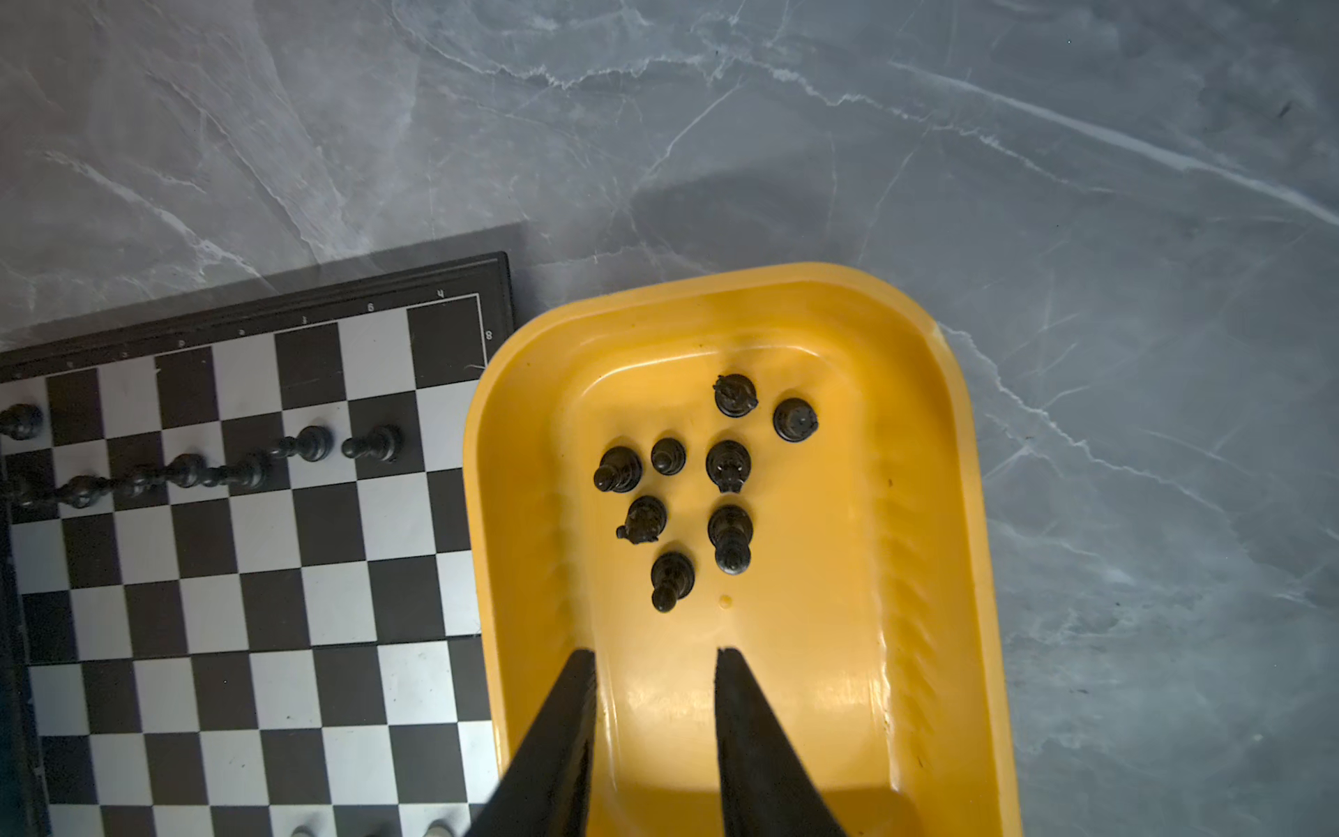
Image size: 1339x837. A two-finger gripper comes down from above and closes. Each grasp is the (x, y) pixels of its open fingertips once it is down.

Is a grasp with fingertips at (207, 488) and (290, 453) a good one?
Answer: Yes

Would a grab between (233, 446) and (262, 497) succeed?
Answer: Yes

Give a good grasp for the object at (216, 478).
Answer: [[210, 504], [289, 438]]

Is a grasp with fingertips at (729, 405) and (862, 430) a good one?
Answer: No

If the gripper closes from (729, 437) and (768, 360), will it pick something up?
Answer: No

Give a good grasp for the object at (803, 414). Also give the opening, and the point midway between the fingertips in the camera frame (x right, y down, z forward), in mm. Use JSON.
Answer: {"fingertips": [[766, 423], [824, 422]], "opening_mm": 24, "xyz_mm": [60, 7, 199]}

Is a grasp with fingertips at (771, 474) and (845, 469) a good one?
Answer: No

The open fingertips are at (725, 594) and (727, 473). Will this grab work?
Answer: Yes

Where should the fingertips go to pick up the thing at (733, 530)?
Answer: [[708, 490], [759, 575]]

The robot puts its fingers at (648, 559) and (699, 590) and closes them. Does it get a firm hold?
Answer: Yes

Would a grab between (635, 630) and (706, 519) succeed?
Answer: No

